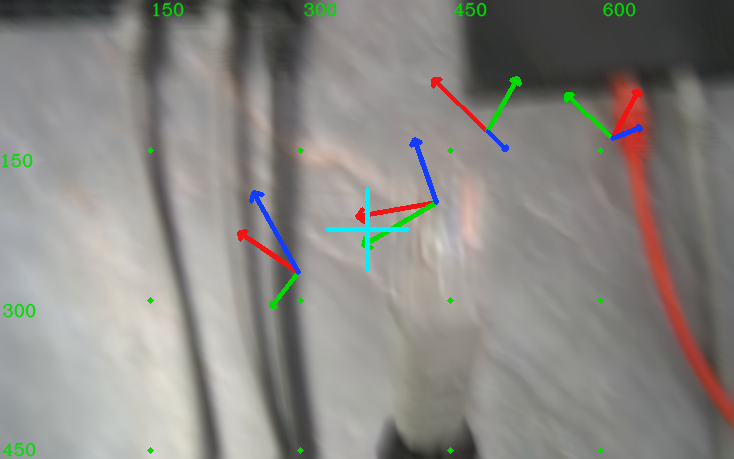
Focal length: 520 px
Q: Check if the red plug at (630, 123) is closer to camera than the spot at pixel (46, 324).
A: yes
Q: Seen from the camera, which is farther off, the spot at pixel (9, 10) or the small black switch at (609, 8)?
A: The spot at pixel (9, 10) is the farther one.
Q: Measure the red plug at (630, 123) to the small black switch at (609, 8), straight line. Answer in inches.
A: 2.0 inches
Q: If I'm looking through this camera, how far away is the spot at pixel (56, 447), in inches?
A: Approximately 10.4 inches.
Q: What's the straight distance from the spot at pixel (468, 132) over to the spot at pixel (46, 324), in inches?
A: Roughly 8.6 inches in a straight line.
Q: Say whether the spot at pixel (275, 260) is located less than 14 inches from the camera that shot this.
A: yes
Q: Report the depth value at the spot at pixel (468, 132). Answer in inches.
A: 10.0 inches, roughly.
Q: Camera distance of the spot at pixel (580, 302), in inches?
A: Around 9.6 inches.
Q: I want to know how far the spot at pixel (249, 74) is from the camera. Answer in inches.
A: That's 10.5 inches.
